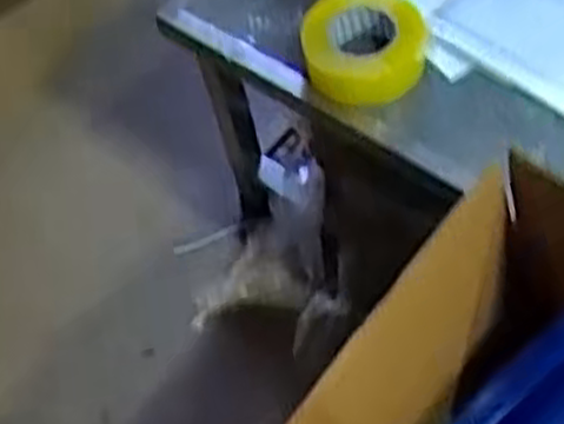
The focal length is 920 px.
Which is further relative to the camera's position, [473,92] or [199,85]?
[199,85]

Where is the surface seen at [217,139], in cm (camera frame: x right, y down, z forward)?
(-10.2, -11.4, 145.9)

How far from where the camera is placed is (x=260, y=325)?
1.465 metres

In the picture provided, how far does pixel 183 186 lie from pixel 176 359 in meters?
0.278

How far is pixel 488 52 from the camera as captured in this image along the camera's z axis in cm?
103.3

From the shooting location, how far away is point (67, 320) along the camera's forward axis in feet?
5.001

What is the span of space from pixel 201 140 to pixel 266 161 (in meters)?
0.138

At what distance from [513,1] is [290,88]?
287 mm

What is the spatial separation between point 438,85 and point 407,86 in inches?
1.77

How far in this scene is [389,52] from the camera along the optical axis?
3.304ft

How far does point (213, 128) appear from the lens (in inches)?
57.13

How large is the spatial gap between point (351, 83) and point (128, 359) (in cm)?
70.7

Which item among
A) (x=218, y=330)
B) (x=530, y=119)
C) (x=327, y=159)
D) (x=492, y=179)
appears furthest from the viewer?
(x=218, y=330)

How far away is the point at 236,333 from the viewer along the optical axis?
1.479 meters

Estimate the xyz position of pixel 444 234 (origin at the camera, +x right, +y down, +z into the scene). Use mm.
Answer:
(132, 19, 747)

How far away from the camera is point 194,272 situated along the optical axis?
1522 mm

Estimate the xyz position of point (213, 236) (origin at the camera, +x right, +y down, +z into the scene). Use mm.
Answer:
(-109, 38, 1492)

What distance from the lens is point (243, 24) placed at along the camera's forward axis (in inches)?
46.84

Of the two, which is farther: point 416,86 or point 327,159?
point 327,159

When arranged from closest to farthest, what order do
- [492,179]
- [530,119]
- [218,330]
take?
[492,179] → [530,119] → [218,330]

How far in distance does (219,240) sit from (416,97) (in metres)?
0.542

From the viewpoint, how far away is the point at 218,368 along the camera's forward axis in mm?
1508

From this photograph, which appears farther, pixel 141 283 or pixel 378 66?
pixel 141 283
